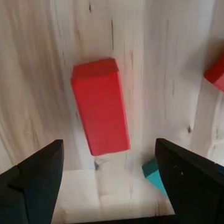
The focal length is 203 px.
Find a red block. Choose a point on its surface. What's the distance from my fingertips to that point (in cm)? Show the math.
Where the fingertips would meet: pixel (112, 147), depth: about 10.9 cm
Red block: pixel (100, 106), depth: about 12.9 cm
Ahead = object depth - fingertip depth = 12.9 - 10.9 = 2.0 cm
Right of the fingertips: about -0.6 cm
Down from the fingertips: about -2.2 cm
Total distance = sqrt(ahead^2 + right^2 + down^2) = sqrt(2.0^2 + (-0.6)^2 + (-2.2)^2) = 3.0 cm
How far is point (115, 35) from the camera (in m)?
0.140
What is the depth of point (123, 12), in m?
0.133
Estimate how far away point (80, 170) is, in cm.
20.5
